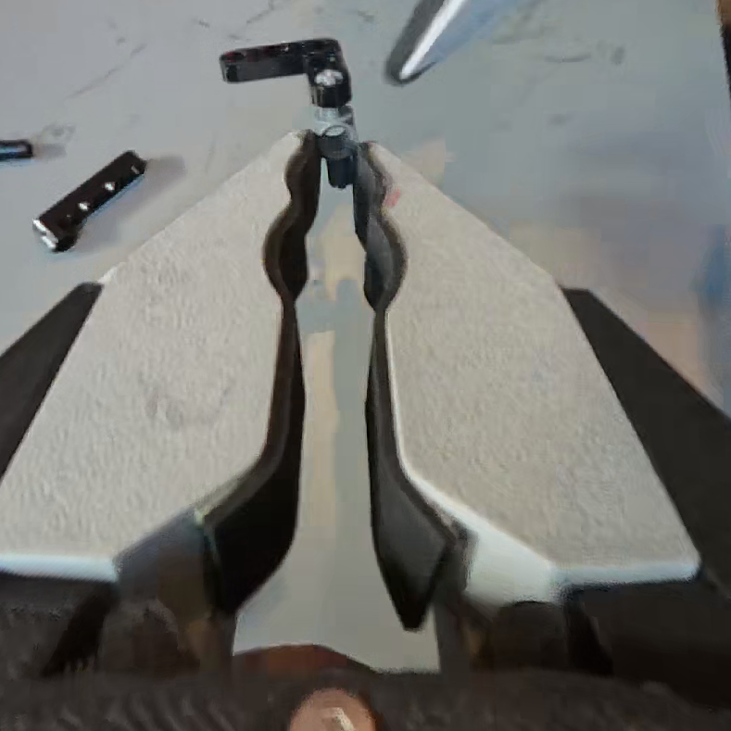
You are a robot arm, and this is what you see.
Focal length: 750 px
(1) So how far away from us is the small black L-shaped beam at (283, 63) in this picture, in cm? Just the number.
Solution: 13.3
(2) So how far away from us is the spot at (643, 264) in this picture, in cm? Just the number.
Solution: 19.3
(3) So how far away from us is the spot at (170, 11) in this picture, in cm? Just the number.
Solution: 19.9
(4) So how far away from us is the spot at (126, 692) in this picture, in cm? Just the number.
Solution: 5.7
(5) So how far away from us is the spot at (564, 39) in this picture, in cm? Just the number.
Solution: 21.0
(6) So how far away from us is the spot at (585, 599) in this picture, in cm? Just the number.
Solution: 6.8
